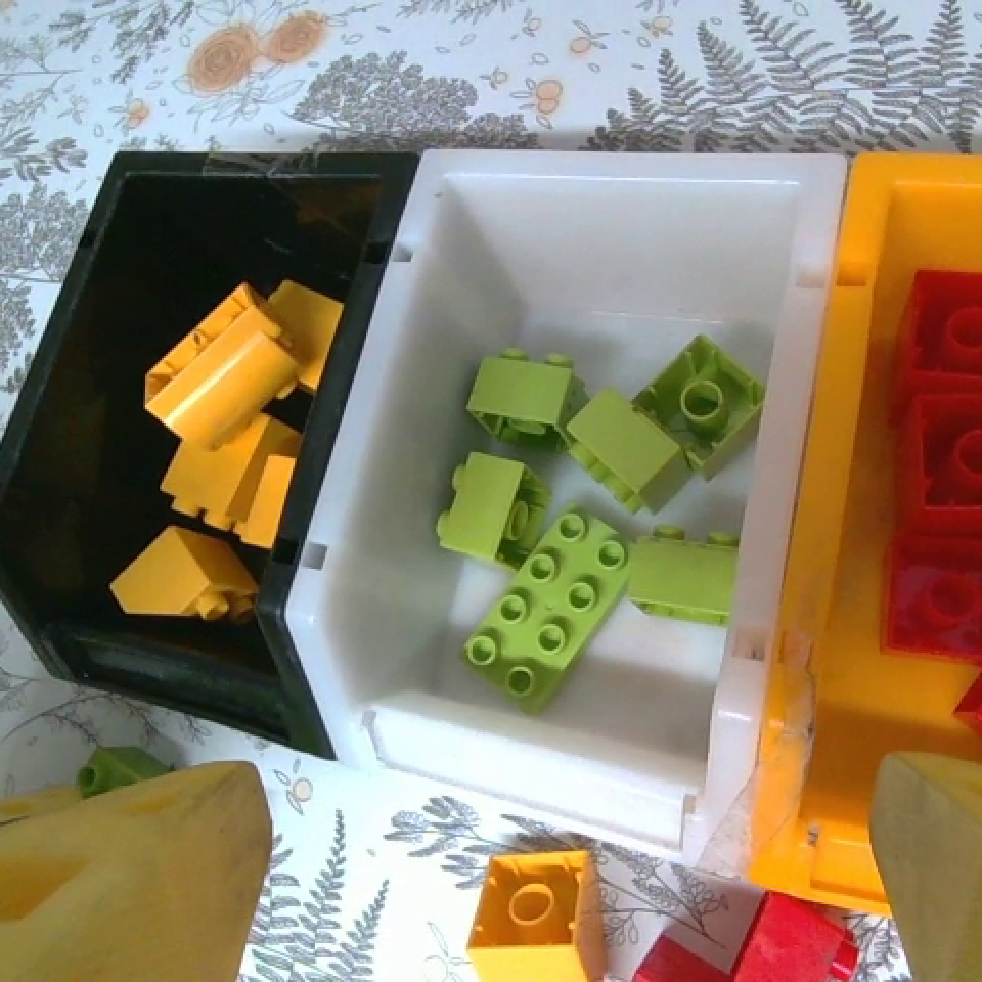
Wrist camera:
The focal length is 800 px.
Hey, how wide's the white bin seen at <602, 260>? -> approximately 11.9 centimeters
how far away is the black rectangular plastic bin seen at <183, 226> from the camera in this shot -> approximately 29.0 centimeters
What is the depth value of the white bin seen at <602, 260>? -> approximately 25.2 centimeters
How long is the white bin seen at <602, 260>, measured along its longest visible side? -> approximately 18.0 centimeters
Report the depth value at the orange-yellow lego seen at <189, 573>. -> approximately 27.2 centimeters
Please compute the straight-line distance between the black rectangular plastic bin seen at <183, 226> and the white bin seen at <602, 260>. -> approximately 15.8 centimeters
